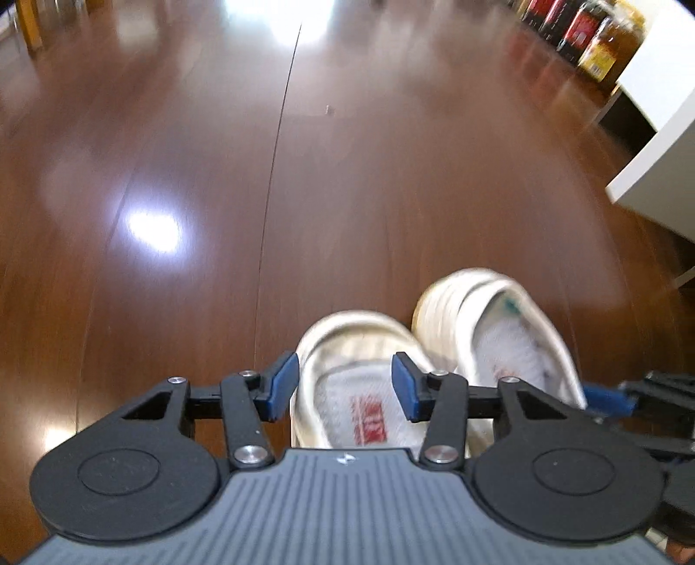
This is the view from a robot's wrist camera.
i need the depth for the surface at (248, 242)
Maybe 22 centimeters.
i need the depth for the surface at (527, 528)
Maybe 4 centimeters.
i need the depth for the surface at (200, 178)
Maybe 23 centimeters.
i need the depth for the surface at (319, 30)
Maybe 38 centimeters.
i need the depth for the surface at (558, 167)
Maybe 33 centimeters.
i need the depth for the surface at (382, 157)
Maybe 27 centimeters.
